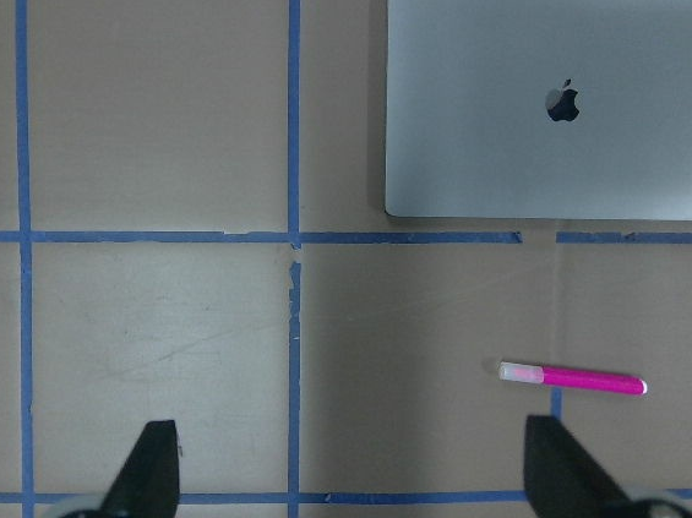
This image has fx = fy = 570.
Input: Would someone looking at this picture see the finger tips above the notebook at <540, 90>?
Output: No.
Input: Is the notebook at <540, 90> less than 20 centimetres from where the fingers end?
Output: No.
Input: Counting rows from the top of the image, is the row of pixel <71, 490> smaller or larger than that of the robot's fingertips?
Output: Larger.
